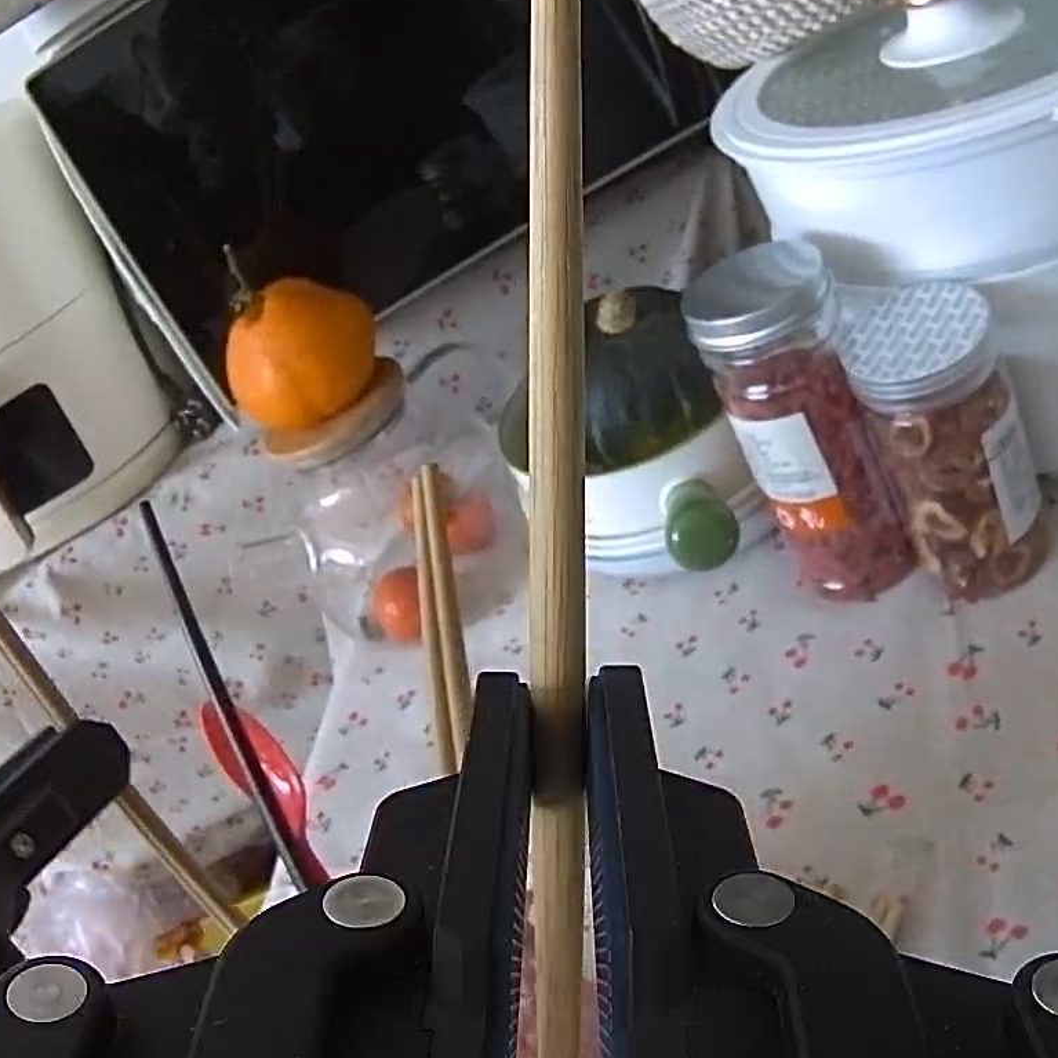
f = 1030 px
Counting sideways only, which of the long handle at (555, 624) or the squash at (301, 344) sits farther from the left side of the frame?
=> the long handle
In 'the squash at (301, 344) is ___ the camera than the long handle at (555, 624)', which phrase, closer to or farther from, would make the sentence wrong?
=> closer to
A robot ignoring depth compares the image sizes of the squash at (301, 344) and the long handle at (555, 624). Would it underestimate or overestimate the true size of the long handle at (555, 624) relative to the squash at (301, 344)?
=> overestimate
If someone viewed this photo upside down, would the squash at (301, 344) look lower than the long handle at (555, 624) to them?
=> yes
